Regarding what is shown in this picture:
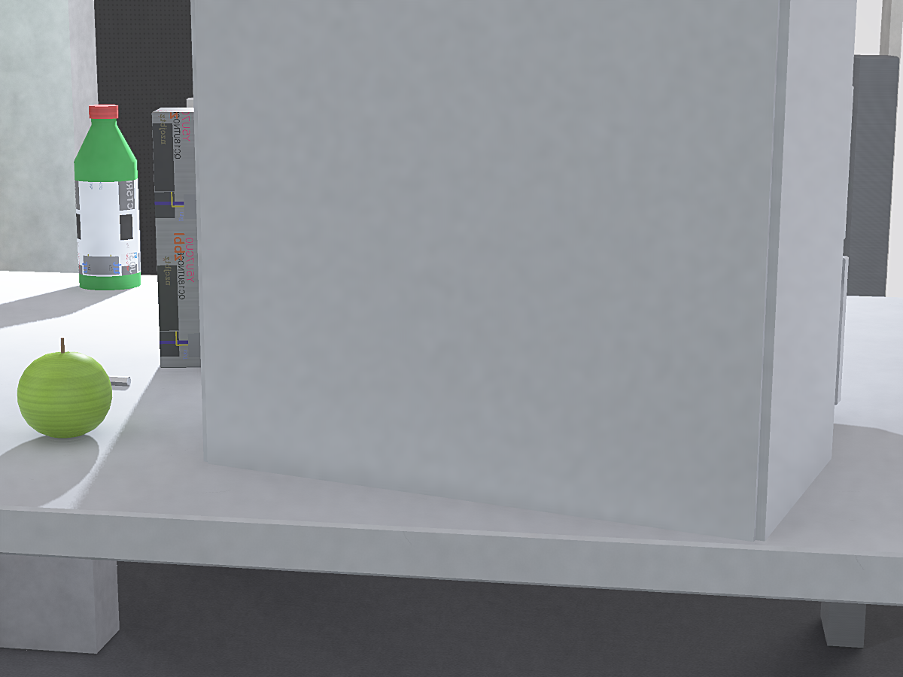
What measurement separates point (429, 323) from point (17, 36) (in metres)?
1.957

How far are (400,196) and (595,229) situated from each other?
120 mm

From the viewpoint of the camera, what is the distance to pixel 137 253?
1640mm

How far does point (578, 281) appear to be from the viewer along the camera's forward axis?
0.853m

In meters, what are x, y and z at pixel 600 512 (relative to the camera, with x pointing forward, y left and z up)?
(0.872, -0.084, -0.099)

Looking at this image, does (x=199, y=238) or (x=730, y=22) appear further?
(x=199, y=238)

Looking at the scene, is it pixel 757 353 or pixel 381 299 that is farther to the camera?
pixel 381 299

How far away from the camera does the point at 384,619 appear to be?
302.9cm

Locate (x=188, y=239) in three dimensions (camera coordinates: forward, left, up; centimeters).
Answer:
(123.6, 21.1, 8.0)

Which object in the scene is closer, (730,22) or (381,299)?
(730,22)

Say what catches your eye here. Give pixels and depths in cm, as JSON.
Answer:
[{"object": "bottle", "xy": [107, 206], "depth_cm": 160.5}]

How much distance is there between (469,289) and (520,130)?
0.097 meters

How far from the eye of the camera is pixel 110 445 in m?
1.023

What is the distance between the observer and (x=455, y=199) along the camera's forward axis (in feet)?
2.872

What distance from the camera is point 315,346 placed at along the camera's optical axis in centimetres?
93.2

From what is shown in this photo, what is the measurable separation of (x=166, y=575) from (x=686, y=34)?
265.4cm

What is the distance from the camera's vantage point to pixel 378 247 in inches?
35.51

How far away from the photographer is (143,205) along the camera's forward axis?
516.3 cm
